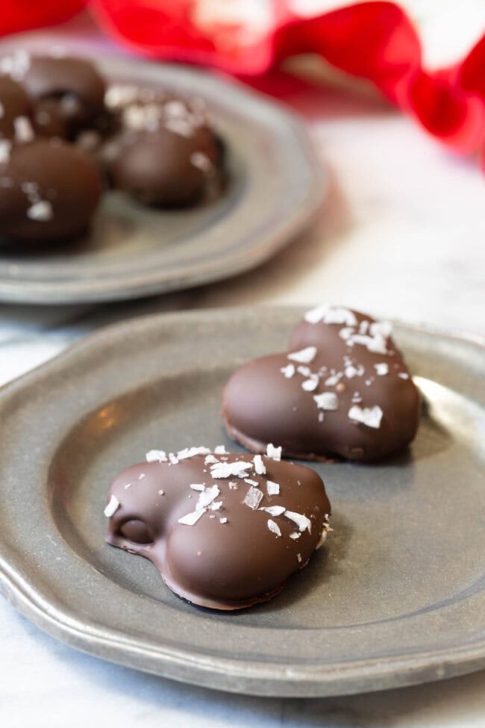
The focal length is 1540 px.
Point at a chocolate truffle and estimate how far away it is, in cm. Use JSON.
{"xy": [218, 522], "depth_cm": 30.6}
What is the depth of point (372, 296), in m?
0.435
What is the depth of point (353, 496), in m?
0.338
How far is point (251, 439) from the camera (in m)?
0.348
